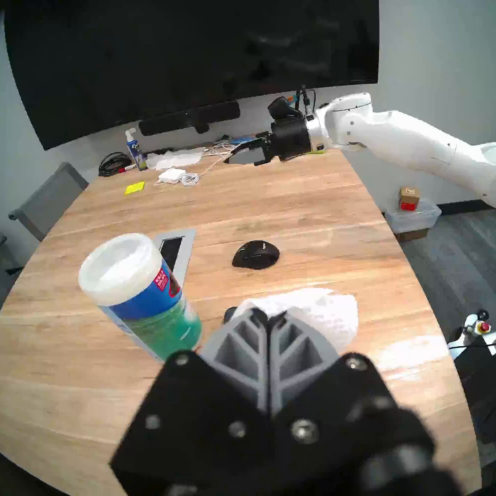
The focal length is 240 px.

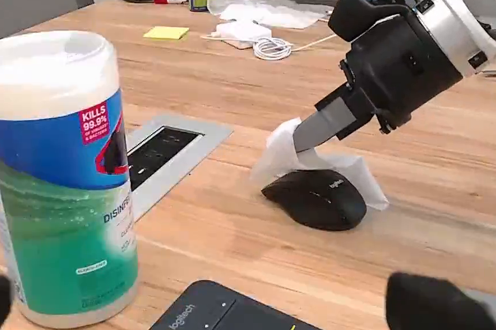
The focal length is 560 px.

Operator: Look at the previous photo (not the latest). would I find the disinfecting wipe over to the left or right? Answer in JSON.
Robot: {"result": "left"}
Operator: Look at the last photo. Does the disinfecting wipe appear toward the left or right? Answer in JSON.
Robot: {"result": "left"}
